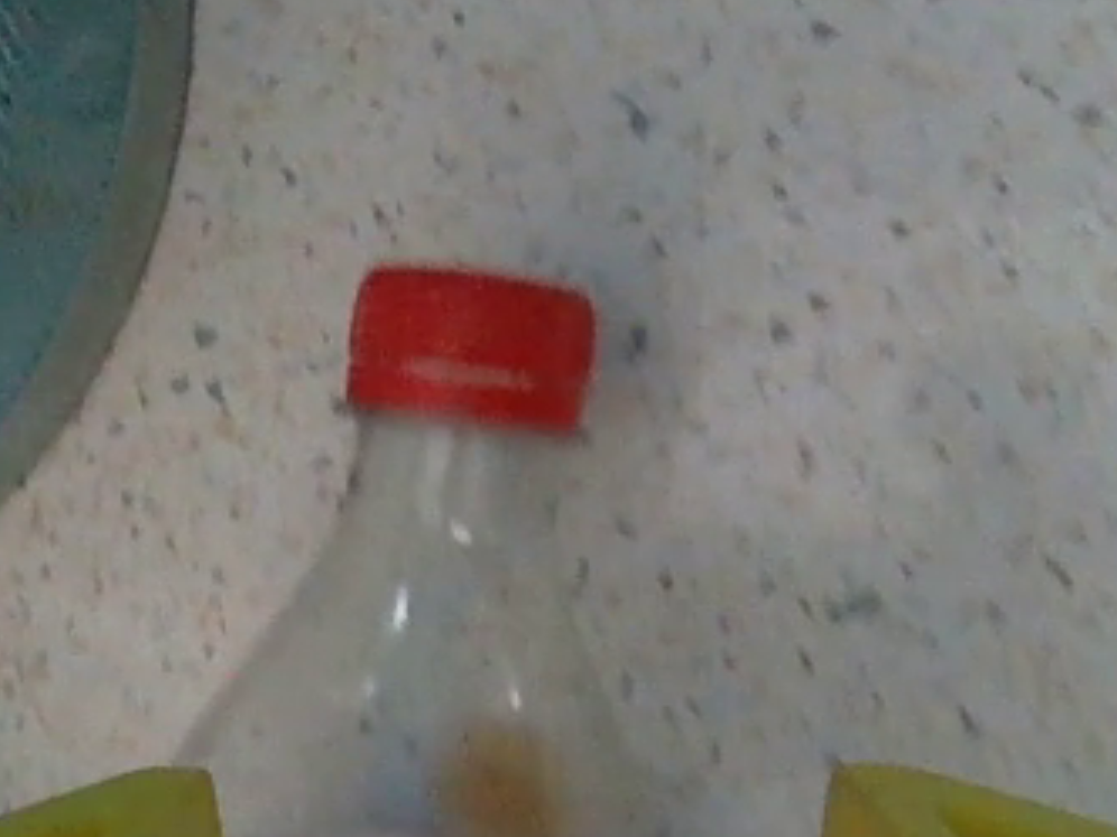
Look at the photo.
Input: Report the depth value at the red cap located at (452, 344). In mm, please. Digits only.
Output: 150
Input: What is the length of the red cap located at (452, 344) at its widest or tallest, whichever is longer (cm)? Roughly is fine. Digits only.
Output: 3
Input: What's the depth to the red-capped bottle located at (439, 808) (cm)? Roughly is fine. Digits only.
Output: 14
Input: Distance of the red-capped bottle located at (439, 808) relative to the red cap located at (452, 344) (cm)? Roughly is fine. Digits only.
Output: 5
